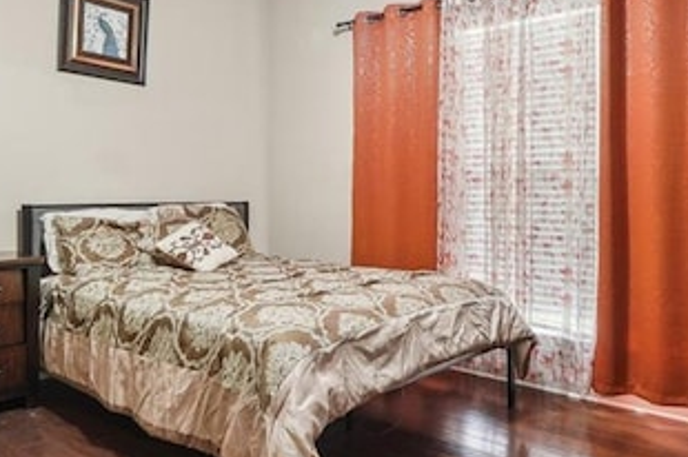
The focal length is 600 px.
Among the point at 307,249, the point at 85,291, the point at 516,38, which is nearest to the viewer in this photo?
the point at 85,291

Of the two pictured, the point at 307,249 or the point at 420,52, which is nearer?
the point at 420,52

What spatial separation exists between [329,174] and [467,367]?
1.59 metres

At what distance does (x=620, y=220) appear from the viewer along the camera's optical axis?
9.84 feet

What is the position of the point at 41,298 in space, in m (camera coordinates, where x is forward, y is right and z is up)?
(2.90, -1.50, -0.34)

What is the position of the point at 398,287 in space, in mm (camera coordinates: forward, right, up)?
(2634, 230, -248)

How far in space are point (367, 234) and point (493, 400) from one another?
126 centimetres

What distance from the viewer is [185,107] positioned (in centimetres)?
408

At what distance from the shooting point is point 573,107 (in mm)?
3117

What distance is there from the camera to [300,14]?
4385 millimetres

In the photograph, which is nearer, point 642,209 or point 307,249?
point 642,209

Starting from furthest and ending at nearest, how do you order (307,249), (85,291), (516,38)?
(307,249)
(516,38)
(85,291)

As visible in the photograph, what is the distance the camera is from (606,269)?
9.80ft

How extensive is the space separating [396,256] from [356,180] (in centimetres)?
58

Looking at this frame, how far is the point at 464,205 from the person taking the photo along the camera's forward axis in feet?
11.6

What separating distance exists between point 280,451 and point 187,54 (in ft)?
10.2

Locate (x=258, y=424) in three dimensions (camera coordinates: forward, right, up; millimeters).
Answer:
(1880, -270, -603)

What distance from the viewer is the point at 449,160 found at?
11.7 feet

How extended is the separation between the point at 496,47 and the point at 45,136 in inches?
103

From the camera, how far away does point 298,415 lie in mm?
1824

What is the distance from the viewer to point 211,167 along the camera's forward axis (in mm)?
4278

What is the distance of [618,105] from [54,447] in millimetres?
3002
